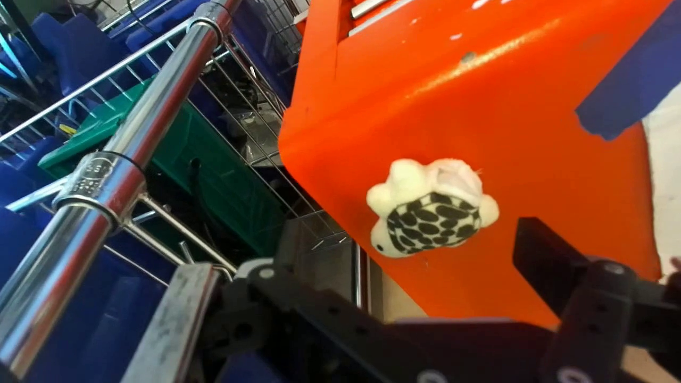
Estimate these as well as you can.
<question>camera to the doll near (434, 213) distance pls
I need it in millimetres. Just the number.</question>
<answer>185</answer>
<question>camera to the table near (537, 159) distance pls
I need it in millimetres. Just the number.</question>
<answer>179</answer>
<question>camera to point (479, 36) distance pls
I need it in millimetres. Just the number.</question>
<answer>160</answer>
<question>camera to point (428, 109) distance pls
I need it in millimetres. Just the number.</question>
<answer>167</answer>
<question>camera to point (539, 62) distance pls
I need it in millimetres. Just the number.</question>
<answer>150</answer>
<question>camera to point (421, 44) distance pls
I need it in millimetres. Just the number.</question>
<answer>181</answer>
